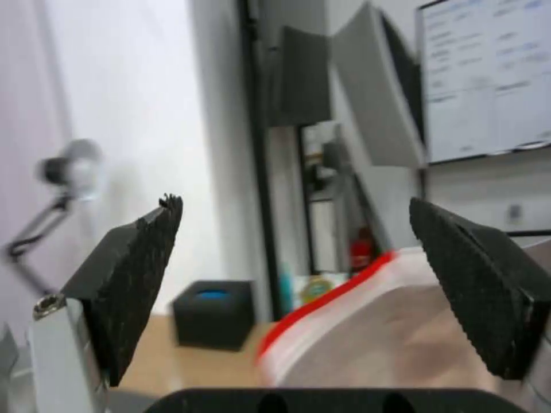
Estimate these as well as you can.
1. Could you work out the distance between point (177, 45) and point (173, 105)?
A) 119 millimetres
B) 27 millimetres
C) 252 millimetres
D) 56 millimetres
A
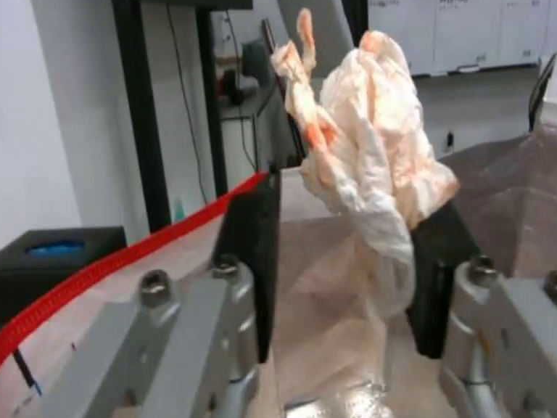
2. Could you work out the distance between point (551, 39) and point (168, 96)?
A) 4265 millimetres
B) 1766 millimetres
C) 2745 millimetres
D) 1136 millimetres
C
